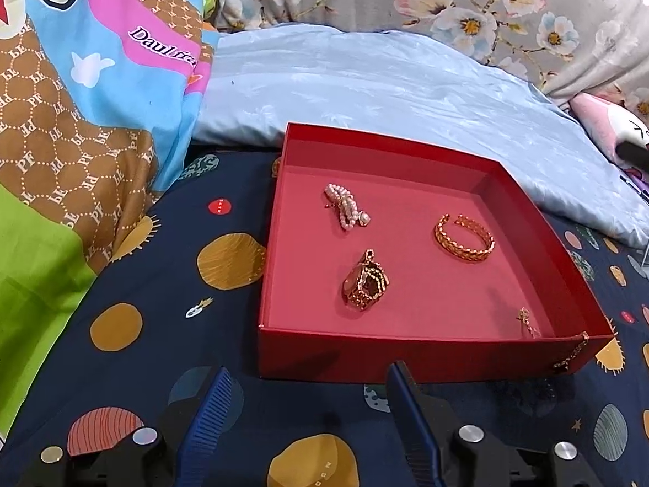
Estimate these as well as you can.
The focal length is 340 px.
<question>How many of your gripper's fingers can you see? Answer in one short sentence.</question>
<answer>I can see two gripper fingers.</answer>
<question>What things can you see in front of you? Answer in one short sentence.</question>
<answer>I see a shallow box holding a pearl-like piece and gold-colored jewelry, a chain hanging over its edge, a navy patterned sheet, a light blue cloth, a colorful patterned fabric and a floral fabric.</answer>
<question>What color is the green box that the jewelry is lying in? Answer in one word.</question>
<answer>Red</answer>
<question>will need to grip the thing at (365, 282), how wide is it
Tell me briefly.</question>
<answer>The thing at (365, 282): about 0.027 metres.</answer>
